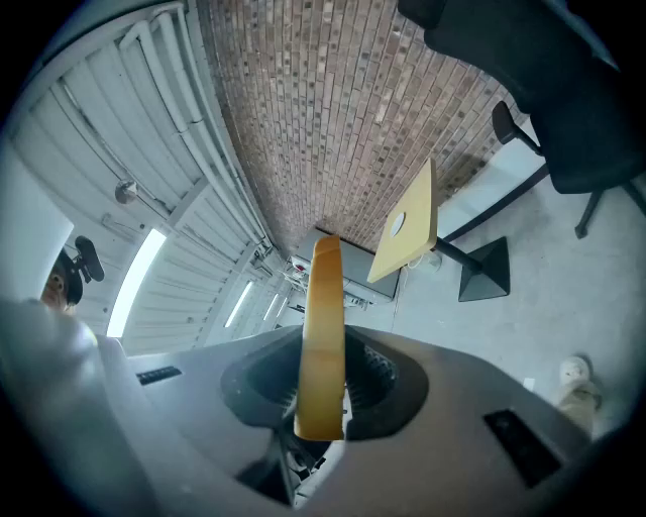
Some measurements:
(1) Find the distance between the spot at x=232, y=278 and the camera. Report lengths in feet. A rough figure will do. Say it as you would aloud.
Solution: Eleven feet.
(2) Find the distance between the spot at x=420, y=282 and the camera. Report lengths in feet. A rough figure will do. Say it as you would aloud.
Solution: Five feet.
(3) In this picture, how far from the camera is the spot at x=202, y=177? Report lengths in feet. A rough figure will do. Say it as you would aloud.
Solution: Five feet.
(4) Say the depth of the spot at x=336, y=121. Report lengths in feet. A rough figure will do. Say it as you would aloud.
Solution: Three feet.
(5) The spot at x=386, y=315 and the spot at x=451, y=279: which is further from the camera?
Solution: The spot at x=386, y=315.
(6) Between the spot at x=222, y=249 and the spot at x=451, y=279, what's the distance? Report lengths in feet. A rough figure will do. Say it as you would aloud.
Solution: Twelve feet.
